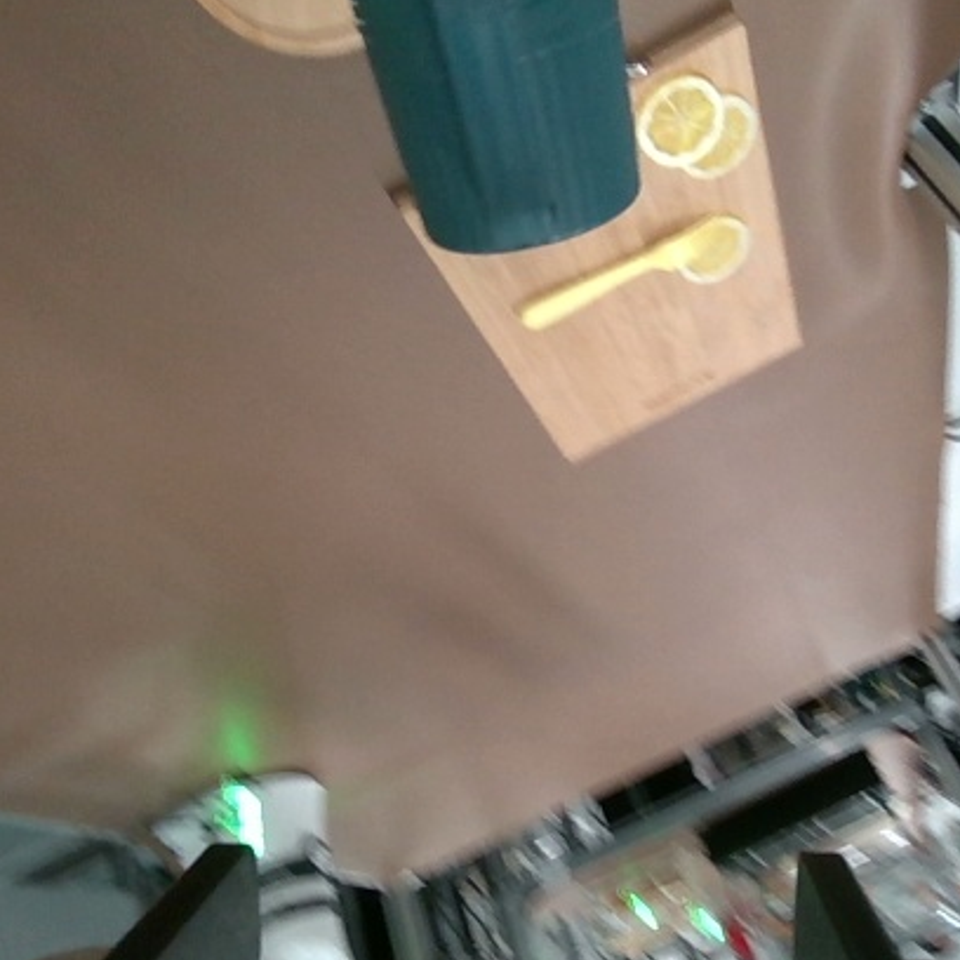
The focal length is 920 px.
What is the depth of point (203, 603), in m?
0.844
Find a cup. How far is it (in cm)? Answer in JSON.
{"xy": [497, 100], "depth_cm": 24.3}
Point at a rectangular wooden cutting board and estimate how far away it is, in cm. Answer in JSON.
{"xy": [650, 335], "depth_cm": 74.5}
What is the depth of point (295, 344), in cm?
64.2
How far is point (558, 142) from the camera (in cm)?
25.4
